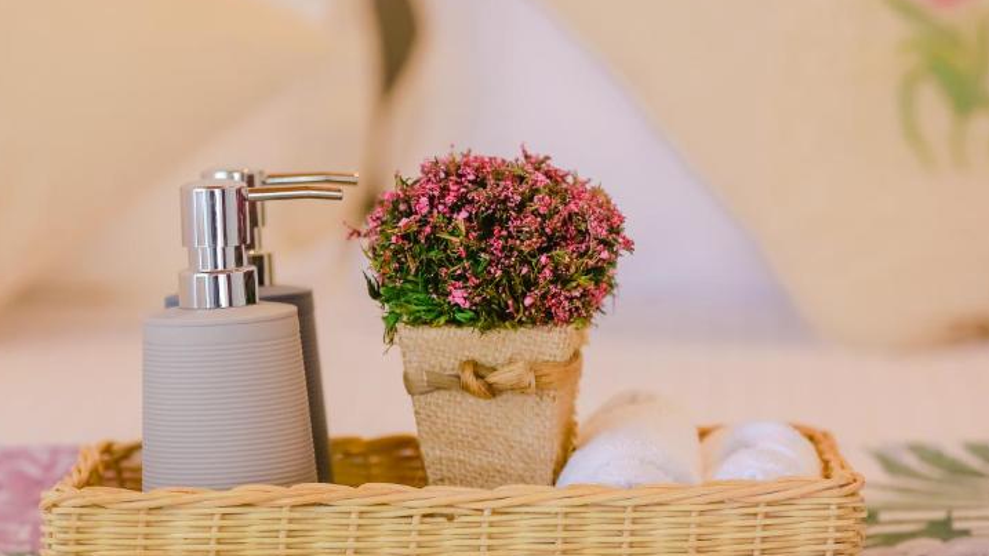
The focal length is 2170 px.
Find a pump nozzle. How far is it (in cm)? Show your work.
Location: (225, 239)
Opposite edges: (186, 309), (257, 188)
Size in pixels = √((257 − 186)² + (309 − 188)²) = 140 px
Real size ≈ 6.2 cm
Depth = focal length × real size ÷ size in pixels = 2170 × 6.2 ÷ 140 = 96.1 cm
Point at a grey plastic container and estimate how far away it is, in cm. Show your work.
Location: (225, 398)
Opposite edges: (220, 311), (231, 487)
Size in pixels = √((231 − 220)² + (487 − 311)²) = 176 px
Real size ≈ 7.7 cm
Depth = focal length × real size ÷ size in pixels = 2170 × 7.7 ÷ 176 = 94.9 cm
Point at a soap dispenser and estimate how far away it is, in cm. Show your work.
Location: (291, 290)
Opposite edges: (272, 171), (328, 480)
Size in pixels = √((328 − 272)² + (480 − 171)²) = 314 px
Real size ≈ 15.0 cm
Depth = focal length × real size ÷ size in pixels = 2170 × 15.0 ÷ 314 = 103.7 cm
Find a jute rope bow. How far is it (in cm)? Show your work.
Location: (495, 377)
Opposite edges: (403, 384), (578, 371)
Size in pixels = √((578 − 403)² + (384 − 371)²) = 175 px
Real size ≈ 7.6 cm
Depth = focal length × real size ÷ size in pixels = 2170 × 7.6 ÷ 175 = 94.2 cm
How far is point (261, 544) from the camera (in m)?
0.922
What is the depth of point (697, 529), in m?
0.920
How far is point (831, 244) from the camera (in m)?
1.298
